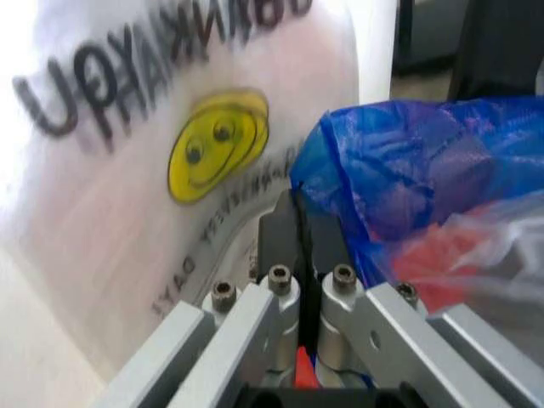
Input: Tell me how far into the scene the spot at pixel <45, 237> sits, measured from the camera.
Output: The picture puts the spot at pixel <45, 237> at a depth of 15.6 cm.
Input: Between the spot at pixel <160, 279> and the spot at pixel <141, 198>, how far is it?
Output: The segment joining the spot at pixel <141, 198> and the spot at pixel <160, 279> has a length of 5.5 cm.
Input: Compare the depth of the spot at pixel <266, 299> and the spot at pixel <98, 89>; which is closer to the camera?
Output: Looking at the spot at pixel <266, 299> and the spot at pixel <98, 89>, what sits nearer the lens is the spot at pixel <266, 299>.
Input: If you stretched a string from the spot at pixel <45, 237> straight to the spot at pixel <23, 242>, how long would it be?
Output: A string stretched from the spot at pixel <45, 237> to the spot at pixel <23, 242> would measure 1.0 cm.
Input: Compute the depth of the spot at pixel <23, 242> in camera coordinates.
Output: Looking through the camera, the spot at pixel <23, 242> is about 14.8 cm away.
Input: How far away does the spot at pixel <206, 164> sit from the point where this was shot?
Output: The camera's distance to the spot at pixel <206, 164> comes out to 27.2 cm.
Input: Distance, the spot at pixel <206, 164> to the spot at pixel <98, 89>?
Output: As the crow flies, the spot at pixel <206, 164> to the spot at pixel <98, 89> is 11.1 cm.
